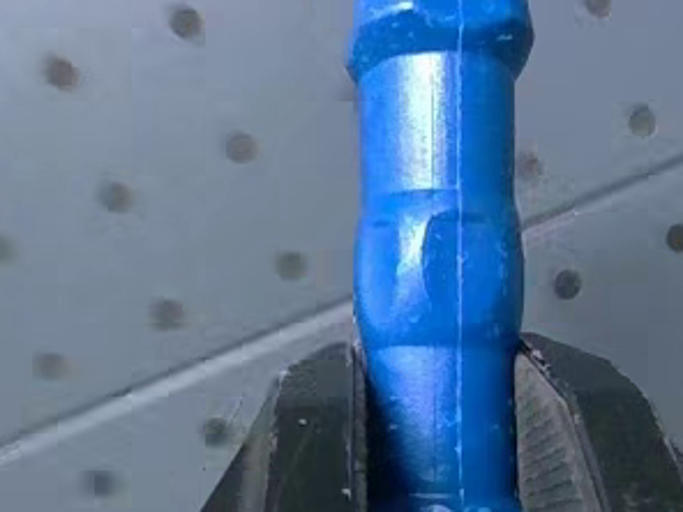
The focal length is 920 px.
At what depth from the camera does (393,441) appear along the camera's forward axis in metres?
0.093

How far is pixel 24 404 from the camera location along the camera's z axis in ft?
0.664

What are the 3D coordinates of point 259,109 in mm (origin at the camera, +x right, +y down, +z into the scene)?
(-18, -32, 201)

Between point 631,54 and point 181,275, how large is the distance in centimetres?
11.2

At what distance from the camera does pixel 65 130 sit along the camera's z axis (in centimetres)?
20.0

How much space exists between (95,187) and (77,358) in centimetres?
3.8

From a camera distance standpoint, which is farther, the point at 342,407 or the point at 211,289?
the point at 211,289

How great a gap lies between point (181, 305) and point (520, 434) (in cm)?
12.4

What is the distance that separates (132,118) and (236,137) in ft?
0.075

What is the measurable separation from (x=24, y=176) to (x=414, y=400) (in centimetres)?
13.6

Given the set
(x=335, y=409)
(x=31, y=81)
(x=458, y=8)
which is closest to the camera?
(x=335, y=409)

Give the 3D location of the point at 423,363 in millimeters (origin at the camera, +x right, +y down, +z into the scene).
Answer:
(8, 11, 93)

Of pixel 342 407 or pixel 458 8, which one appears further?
pixel 458 8

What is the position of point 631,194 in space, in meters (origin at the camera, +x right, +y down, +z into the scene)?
(0.066, -0.014, 0.208)

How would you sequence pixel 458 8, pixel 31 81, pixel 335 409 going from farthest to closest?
pixel 31 81 → pixel 458 8 → pixel 335 409

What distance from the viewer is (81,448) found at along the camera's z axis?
203 mm

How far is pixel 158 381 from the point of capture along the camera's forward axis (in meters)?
0.204

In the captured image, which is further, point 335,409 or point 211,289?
point 211,289

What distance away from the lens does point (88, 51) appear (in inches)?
7.82

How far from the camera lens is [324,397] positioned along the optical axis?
8.3 centimetres

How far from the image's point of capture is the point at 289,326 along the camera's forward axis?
0.204 m

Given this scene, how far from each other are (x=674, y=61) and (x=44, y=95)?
140 millimetres

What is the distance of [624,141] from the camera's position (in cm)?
20.7
